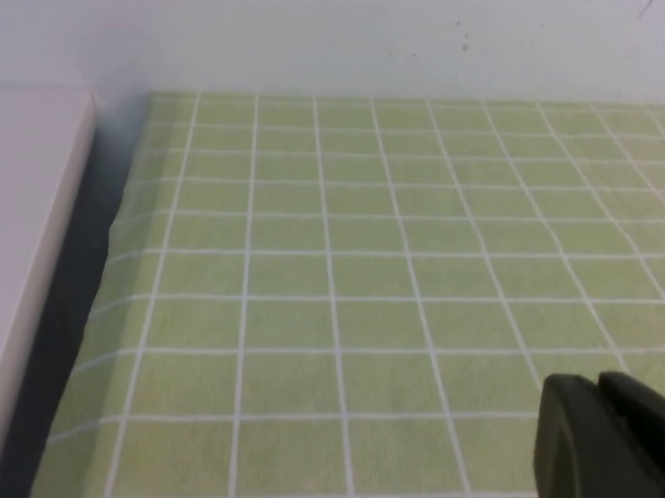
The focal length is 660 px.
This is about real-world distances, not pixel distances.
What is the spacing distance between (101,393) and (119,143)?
34.7 cm

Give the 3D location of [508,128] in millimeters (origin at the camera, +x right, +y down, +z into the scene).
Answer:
(147, -102, 558)

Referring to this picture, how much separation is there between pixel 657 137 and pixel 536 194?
0.165m

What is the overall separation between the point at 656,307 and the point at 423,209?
0.154 meters

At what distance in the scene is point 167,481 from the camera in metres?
0.273

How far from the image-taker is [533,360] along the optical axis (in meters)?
0.342

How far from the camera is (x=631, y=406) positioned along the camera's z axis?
0.096 m

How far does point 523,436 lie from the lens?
0.303 meters

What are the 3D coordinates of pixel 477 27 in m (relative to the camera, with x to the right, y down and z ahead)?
(0.122, -0.187, 0.562)

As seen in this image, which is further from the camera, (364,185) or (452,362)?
(364,185)

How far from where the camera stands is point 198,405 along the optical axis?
305 mm

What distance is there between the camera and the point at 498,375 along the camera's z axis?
0.332 metres

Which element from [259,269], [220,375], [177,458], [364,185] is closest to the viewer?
[177,458]

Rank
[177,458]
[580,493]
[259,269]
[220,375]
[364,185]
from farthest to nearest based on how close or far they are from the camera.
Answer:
[364,185] > [259,269] > [220,375] > [177,458] > [580,493]

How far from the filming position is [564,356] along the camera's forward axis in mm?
345

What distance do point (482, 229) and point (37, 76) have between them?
0.388 m

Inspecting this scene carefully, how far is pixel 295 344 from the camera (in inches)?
13.37

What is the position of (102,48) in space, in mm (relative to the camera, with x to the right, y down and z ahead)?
(-188, -164, 546)

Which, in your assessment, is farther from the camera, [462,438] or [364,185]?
[364,185]

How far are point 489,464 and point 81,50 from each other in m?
0.454

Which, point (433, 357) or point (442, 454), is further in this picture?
point (433, 357)

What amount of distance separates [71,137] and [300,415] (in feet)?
1.033

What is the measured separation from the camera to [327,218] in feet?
1.423
